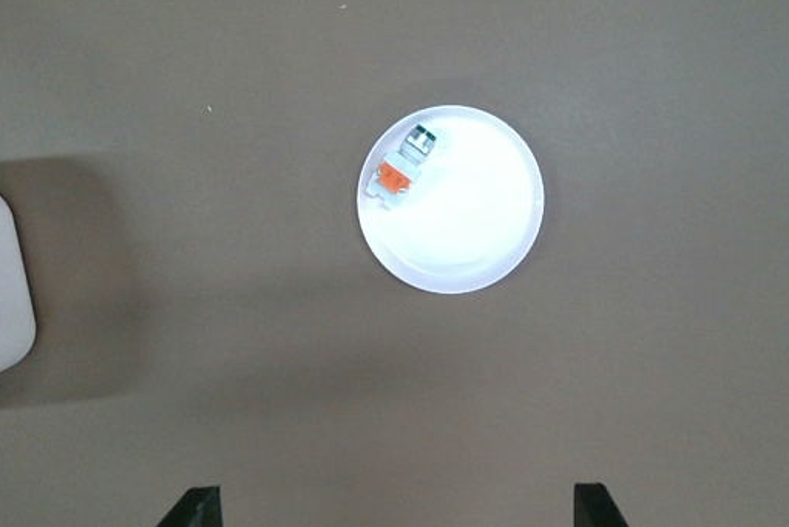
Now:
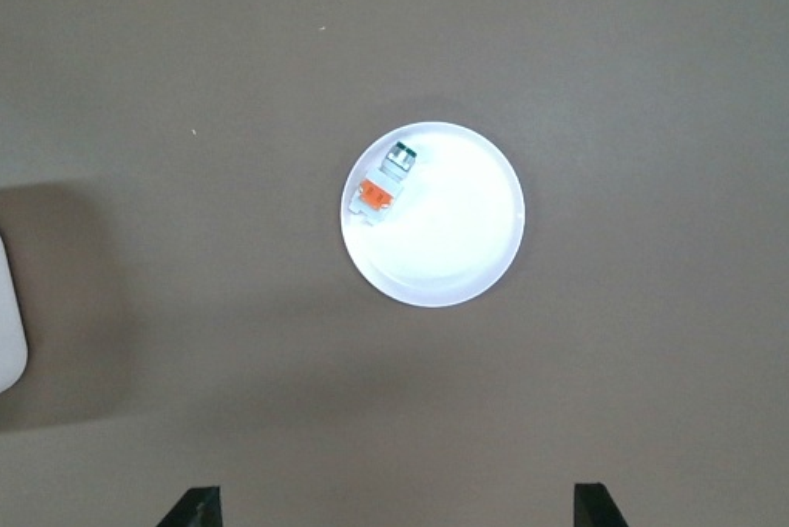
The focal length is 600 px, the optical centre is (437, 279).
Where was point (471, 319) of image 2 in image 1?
[486, 306]
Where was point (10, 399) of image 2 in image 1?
[16, 374]
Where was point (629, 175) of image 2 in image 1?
[650, 166]
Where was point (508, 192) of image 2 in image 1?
[528, 179]
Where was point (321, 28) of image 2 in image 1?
[343, 6]
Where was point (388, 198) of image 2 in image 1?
[406, 182]
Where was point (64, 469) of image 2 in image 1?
[70, 446]
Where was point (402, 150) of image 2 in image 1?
[421, 133]
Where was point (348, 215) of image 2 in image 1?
[364, 198]
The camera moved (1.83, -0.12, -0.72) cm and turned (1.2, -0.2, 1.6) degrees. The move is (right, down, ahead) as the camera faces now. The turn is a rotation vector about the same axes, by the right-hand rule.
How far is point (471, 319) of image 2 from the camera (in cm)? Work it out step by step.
In image 1: (486, 306)
Lens distortion: small
Without the rotation = (486, 306) rotated by (-1.2, 0.2, -1.6) degrees = (489, 317)
Disparity in x = 489 − 471 = 18 px
Pixels from centre = 489 − 437 = 52 px
Depth = (focal length × move right − pixels from centre × move ahead) ÷ disparity = (600 × 1.83 − 52 × (-0.72)) ÷ 18 = (1098 − (-37.44)) ÷ 18 = 1135.44 ÷ 18 = 63.1 cm
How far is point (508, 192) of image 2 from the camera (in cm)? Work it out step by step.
In image 1: (528, 179)
Lens distortion: small
Without the rotation = (528, 179) rotated by (-1.2, 0.2, -1.6) degrees = (527, 189)
Disparity in x = 527 − 508 = 19 px
Pixels from centre = 527 − 437 = 90 px
Depth = (focal length × move right − pixels from centre × move ahead) ÷ disparity = (600 × 1.83 − 90 × (-0.72)) ÷ 19 = (1098 − (-64.8)) ÷ 19 = 1162.8 ÷ 19 = 61.2 cm
